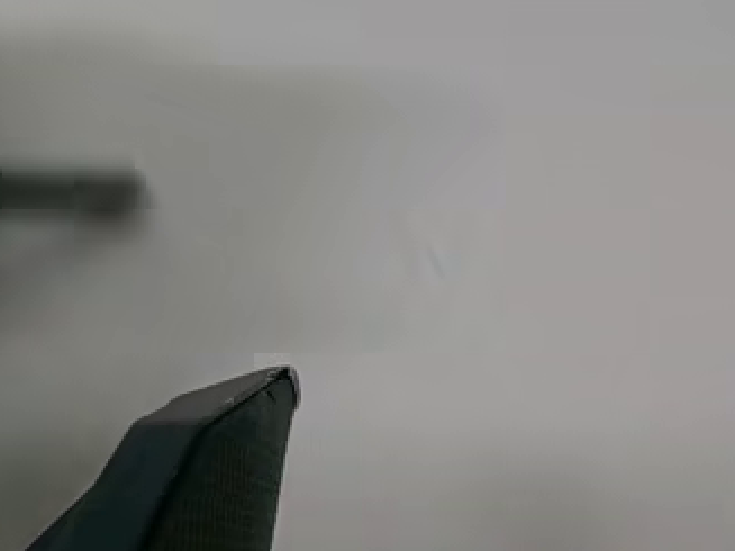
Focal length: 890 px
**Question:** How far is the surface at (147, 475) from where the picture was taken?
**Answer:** Approx. 0.07 m.

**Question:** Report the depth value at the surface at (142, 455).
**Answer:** Approx. 0.08 m.

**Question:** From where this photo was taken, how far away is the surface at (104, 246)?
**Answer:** Approx. 0.23 m.

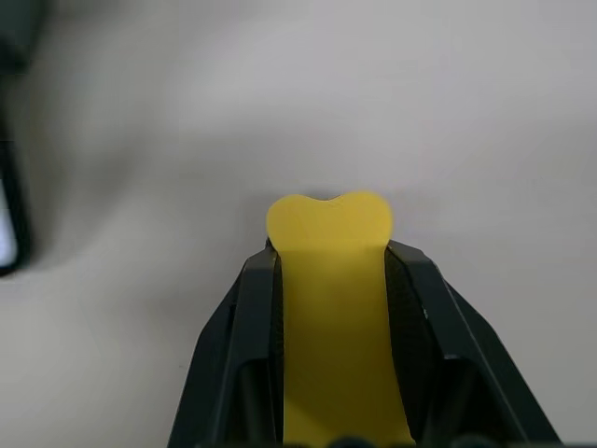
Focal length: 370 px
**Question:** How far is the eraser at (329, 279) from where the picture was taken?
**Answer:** Approx. 0.09 m.

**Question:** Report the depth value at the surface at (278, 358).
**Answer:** Approx. 0.07 m.

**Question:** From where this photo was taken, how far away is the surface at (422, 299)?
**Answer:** Approx. 0.07 m.

